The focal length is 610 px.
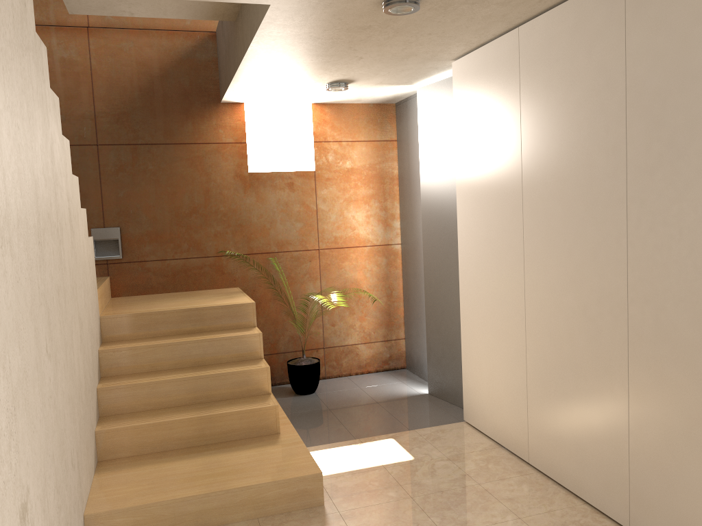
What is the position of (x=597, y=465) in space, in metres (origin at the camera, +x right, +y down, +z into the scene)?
(1.20, 0.99, 2.96)

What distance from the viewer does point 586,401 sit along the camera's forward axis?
3002 millimetres

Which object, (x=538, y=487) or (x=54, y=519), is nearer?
(x=54, y=519)

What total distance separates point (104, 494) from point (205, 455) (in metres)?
0.59

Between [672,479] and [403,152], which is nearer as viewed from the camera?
[672,479]

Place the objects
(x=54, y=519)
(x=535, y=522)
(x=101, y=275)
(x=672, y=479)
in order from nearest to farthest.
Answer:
(x=54, y=519)
(x=672, y=479)
(x=535, y=522)
(x=101, y=275)

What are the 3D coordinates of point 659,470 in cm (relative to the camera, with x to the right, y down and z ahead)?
(131, 88, 257)

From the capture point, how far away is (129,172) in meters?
5.02

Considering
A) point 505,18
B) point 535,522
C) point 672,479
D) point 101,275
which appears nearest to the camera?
point 672,479

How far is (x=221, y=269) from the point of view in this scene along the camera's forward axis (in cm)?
530

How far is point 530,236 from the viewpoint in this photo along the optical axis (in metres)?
3.35

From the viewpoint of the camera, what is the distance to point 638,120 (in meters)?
2.55

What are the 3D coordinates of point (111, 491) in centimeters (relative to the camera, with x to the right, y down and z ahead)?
(-121, 115, 306)

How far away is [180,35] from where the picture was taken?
16.6 feet

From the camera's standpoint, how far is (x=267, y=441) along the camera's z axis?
11.9 feet

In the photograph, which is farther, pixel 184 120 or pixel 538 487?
pixel 184 120

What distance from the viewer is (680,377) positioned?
2.44 m

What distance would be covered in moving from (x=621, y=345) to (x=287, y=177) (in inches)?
134

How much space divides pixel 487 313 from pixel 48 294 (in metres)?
2.55

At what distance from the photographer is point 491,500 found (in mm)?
3144

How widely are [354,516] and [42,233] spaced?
6.46ft

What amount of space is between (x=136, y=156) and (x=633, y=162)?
3880 millimetres

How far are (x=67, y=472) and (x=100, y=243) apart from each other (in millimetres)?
2879
